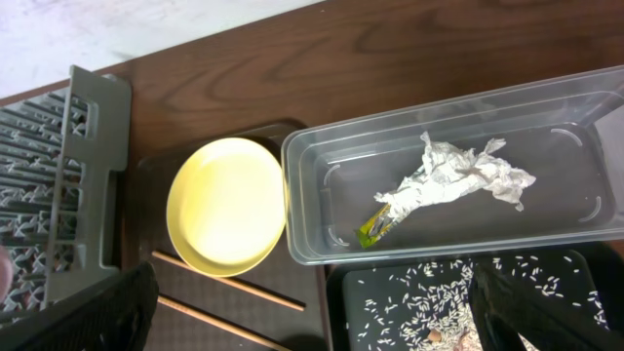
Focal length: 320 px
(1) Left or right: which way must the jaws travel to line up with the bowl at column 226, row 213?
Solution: Left
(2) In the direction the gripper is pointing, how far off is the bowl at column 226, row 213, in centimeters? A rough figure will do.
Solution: 30 cm
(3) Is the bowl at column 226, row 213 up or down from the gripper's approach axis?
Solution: Down
